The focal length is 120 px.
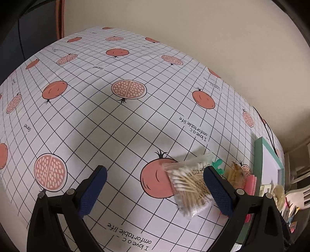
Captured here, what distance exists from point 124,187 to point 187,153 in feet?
0.38

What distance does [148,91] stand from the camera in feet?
0.78

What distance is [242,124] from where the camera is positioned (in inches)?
11.07

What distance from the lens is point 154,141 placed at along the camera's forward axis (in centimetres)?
18.9

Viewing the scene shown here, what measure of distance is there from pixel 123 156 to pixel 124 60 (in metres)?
0.26

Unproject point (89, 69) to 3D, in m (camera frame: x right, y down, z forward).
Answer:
(-0.161, -0.158, 0.231)

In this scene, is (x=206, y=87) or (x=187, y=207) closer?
(x=187, y=207)

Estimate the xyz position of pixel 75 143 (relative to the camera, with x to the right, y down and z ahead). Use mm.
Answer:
(-121, 15, 154)

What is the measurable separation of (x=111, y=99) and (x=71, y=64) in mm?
201

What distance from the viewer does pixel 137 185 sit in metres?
0.15

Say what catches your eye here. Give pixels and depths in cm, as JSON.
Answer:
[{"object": "pomegranate-print tablecloth", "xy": [120, 124], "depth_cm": 18.8}]

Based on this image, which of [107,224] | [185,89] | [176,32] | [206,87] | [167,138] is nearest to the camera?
[107,224]

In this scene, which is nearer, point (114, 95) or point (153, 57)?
point (114, 95)

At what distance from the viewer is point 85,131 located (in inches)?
6.56

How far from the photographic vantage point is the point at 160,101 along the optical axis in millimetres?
232

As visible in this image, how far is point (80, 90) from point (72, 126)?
0.09 m

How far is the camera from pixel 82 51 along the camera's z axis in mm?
268

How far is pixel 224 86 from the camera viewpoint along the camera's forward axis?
35.4 centimetres
